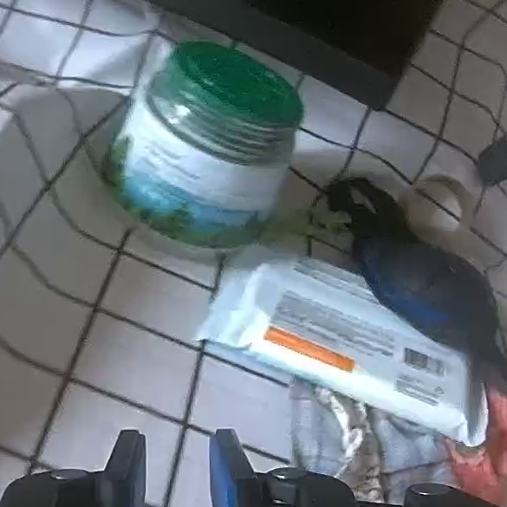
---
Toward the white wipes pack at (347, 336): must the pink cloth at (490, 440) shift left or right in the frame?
Left.
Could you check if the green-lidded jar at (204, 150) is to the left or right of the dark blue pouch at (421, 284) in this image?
Left.
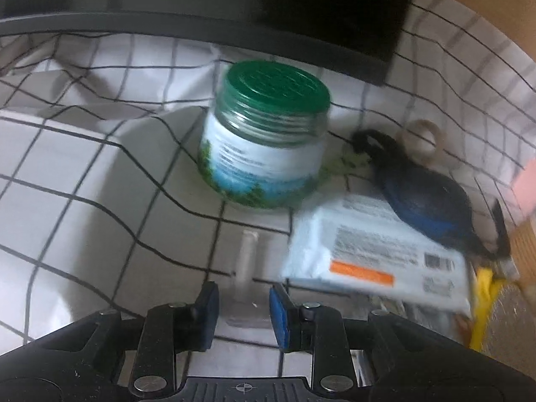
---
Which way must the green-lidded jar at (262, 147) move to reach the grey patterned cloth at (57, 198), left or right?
Left.
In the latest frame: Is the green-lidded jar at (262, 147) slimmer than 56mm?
No.
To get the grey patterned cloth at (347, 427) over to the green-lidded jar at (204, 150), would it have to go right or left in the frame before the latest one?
Left.
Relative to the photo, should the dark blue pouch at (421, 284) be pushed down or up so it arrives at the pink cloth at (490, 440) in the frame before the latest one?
Down.
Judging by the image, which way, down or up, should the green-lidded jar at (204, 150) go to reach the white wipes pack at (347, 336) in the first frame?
Down.
